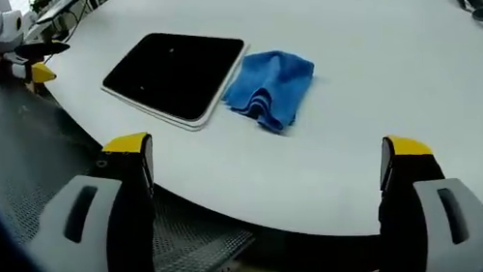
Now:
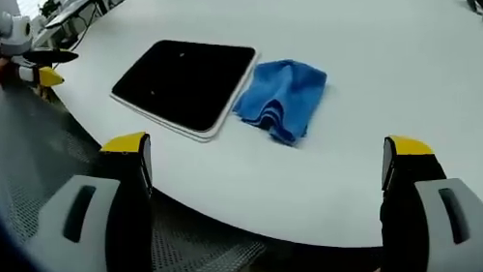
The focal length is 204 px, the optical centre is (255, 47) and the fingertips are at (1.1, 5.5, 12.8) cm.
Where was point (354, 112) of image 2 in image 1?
[342, 102]
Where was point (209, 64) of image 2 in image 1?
[198, 56]
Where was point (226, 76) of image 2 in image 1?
[215, 68]
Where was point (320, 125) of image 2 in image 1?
[308, 114]
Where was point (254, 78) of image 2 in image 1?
[243, 69]
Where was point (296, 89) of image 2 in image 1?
[284, 78]
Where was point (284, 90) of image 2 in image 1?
[272, 79]
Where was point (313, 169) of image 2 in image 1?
[303, 157]
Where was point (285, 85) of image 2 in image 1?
[273, 74]
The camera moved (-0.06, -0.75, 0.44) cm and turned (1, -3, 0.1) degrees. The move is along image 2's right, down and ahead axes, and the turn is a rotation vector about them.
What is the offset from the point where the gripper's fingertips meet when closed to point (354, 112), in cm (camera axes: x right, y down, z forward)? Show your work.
Same point in image 1: (342, 102)
Lens distortion: too large to triangulate
Depth by eye ≈ 19.9 cm
Right of the camera ≈ 11.0 cm
Down from the camera ≈ 7.2 cm
Offset = (right, down, depth) - fingertips = (11.0, 7.2, 19.9) - (1.1, 5.5, 12.8) = (9.9, 1.7, 7.1) cm
If I closed now, would that point be between the fingertips? no
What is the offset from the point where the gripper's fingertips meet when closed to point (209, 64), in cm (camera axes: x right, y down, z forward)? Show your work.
Same point in image 1: (198, 56)
Lens distortion: small
Without the rotation = (198, 56) rotated by (-1, 3, -0.1) degrees = (209, 60)
Disparity in y = 60 - 64 = -4 px, too small to triangulate
Depth by eye ≈ 30.5 cm
Right of the camera ≈ -7.1 cm
Down from the camera ≈ 2.6 cm
Offset = (right, down, depth) - fingertips = (-7.1, 2.6, 30.5) - (1.1, 5.5, 12.8) = (-8.2, -2.9, 17.7) cm
If I closed now, would that point be between the fingertips? no
